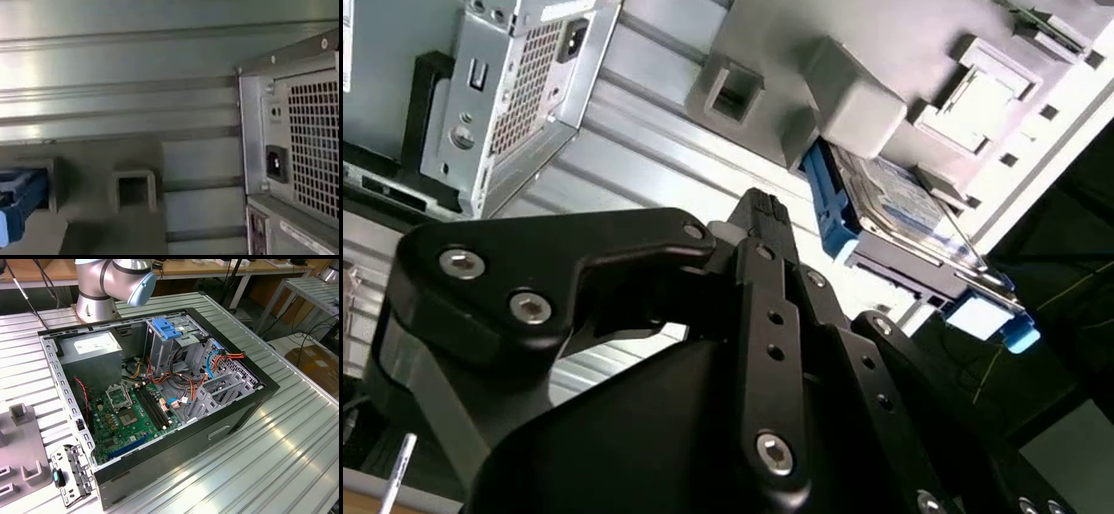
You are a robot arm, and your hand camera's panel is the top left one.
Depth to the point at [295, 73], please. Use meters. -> 0.297 meters
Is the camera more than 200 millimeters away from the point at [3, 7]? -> yes
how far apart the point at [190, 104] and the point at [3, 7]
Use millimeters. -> 166 millimeters
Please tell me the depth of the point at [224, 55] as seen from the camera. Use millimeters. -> 376 millimeters
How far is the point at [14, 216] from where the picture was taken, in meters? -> 0.205 meters
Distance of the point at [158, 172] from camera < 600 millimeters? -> yes
